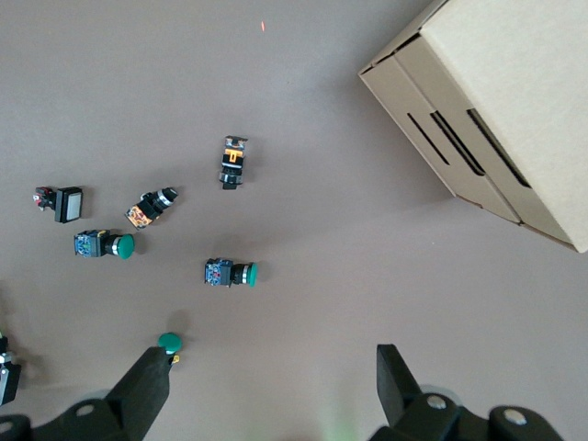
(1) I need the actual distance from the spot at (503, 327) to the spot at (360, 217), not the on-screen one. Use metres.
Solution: Close to 0.33 meters.
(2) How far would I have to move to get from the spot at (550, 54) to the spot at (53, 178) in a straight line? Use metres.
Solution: Best guess: 0.62 meters.
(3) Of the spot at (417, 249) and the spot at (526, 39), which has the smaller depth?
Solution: The spot at (526, 39) is closer to the camera.
